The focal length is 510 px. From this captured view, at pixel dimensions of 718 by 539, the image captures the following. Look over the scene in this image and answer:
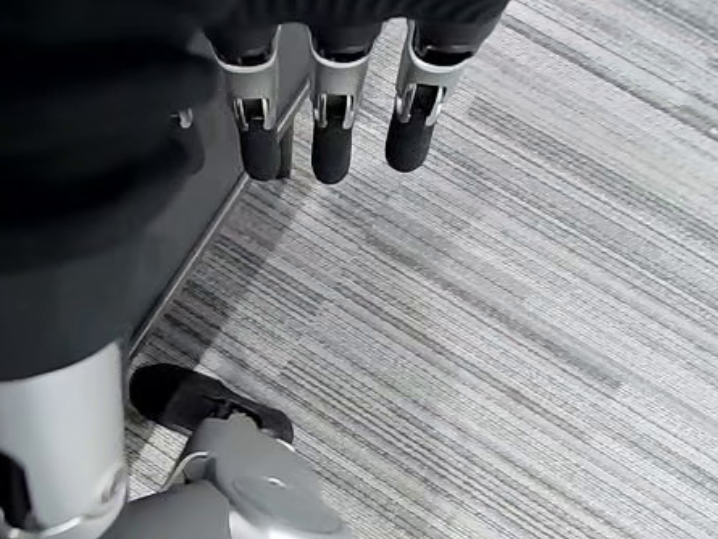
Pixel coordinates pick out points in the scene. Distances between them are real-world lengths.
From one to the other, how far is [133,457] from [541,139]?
600 mm

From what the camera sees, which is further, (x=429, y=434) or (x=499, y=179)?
(x=499, y=179)

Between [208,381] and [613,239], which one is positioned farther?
[613,239]

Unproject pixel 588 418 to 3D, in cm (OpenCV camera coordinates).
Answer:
(25.2, 16.7, 60.0)

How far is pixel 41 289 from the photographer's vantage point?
56mm

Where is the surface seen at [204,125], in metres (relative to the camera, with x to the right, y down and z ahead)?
(-0.092, -0.086, 0.297)

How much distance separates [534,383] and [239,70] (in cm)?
54.5

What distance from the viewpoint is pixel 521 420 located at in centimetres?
59.1

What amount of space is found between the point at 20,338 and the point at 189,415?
0.515 metres

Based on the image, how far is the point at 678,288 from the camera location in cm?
64.1

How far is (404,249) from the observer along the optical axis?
61.4 centimetres

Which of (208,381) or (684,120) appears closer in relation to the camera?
(208,381)

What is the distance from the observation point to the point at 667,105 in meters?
0.680

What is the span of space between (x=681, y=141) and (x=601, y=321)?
244 mm

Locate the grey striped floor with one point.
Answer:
(580, 288)

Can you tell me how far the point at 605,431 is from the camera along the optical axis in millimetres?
600

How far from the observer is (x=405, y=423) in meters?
0.575

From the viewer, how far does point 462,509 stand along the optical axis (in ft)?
1.853
